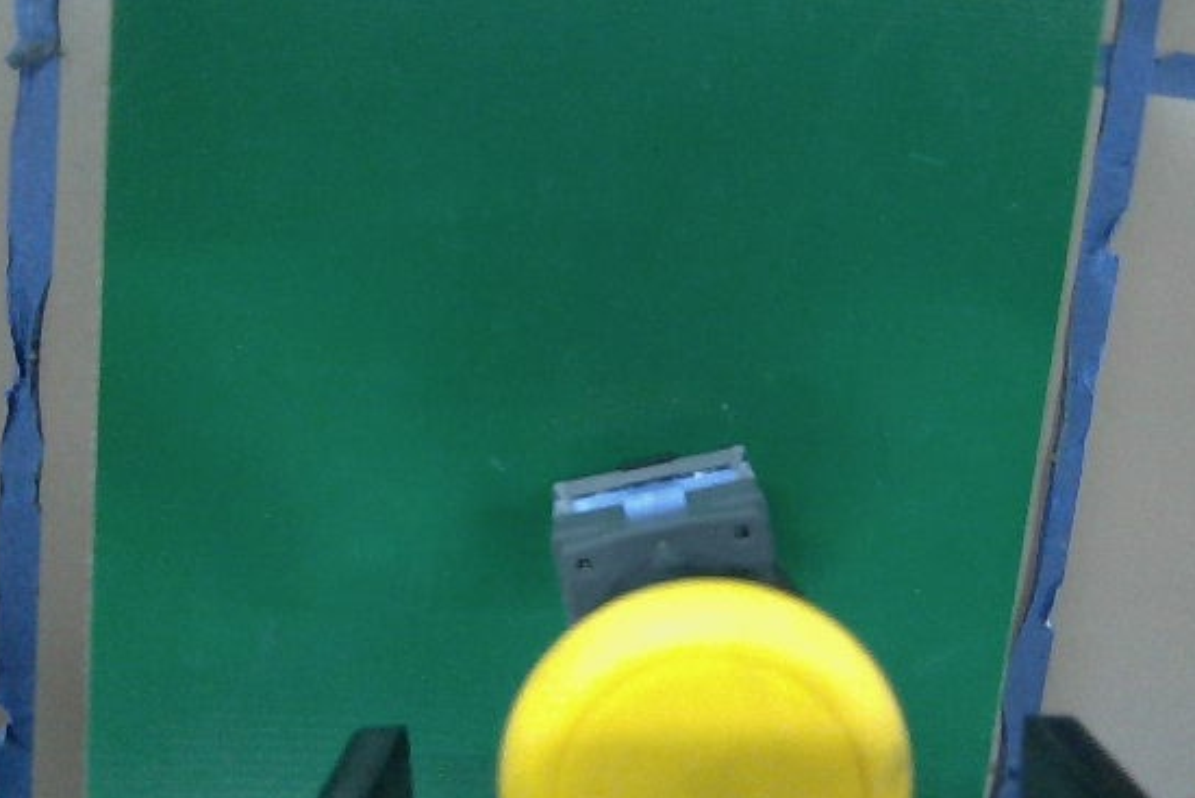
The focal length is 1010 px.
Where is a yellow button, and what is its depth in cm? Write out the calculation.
Position in the image: (709, 744)
Edge pixels: (505, 740), (907, 740)
Span in the image = 907 − 505 = 402 px
True span ≈ 5.0 cm
Distance from the camera = focal length × true span ÷ span in the image = 1010 × 5.0 ÷ 402 = 12.6 cm
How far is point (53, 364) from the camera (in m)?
0.23
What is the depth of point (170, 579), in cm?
16.0
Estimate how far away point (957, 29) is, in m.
0.16
